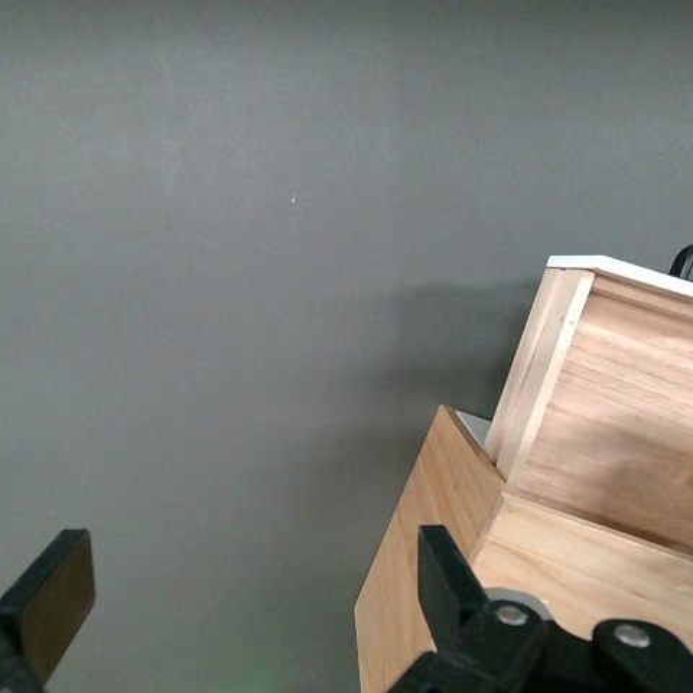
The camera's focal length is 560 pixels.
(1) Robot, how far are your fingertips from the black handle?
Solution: 386mm
